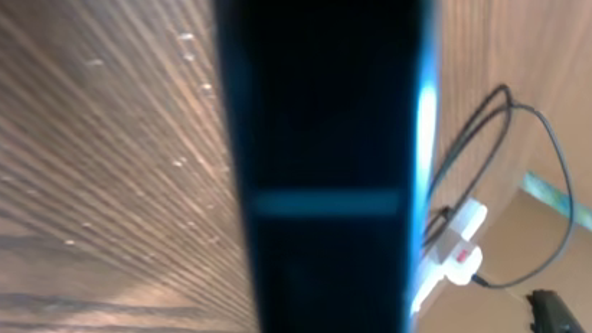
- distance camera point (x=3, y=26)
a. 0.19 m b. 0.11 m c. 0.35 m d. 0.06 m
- b
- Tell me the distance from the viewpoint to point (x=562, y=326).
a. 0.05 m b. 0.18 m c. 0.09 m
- b
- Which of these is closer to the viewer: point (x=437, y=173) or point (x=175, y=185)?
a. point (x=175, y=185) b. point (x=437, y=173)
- a
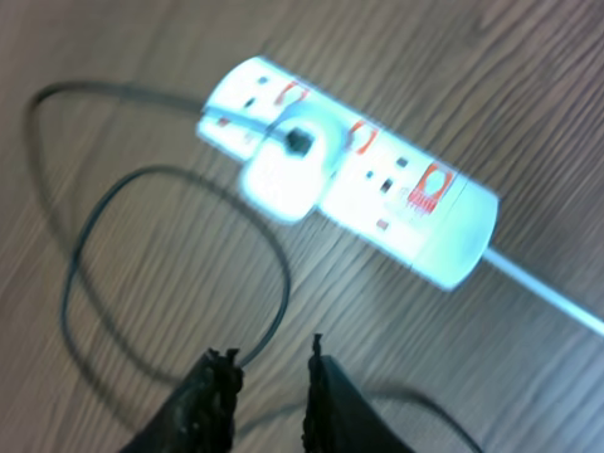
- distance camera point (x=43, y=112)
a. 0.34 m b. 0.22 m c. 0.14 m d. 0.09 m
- a
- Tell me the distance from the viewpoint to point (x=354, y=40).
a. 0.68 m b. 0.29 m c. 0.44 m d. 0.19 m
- b
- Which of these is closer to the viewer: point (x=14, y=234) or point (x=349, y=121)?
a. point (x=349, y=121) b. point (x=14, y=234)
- a
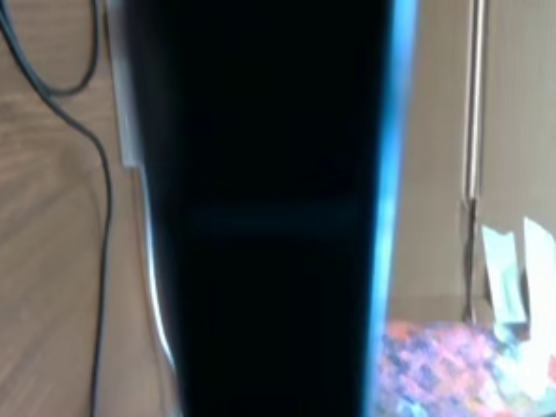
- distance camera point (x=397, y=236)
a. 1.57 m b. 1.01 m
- b
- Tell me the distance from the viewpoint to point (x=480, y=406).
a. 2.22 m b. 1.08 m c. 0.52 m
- b
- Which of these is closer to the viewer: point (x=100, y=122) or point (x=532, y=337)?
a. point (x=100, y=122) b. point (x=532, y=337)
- a
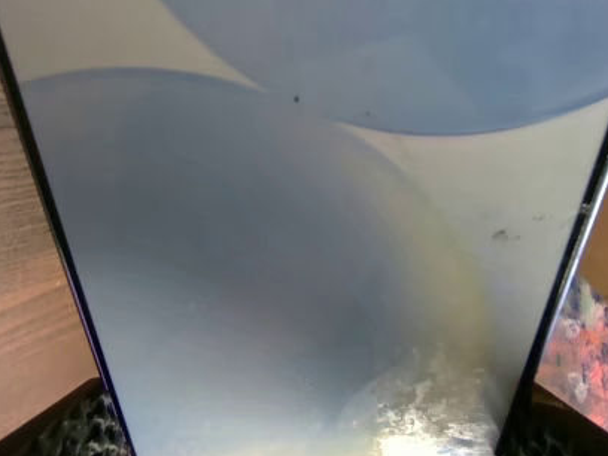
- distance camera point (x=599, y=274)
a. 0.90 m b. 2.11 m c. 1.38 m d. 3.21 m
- a
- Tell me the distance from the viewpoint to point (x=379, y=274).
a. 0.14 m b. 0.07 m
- b
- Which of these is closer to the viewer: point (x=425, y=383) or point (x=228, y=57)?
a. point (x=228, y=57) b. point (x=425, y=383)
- a
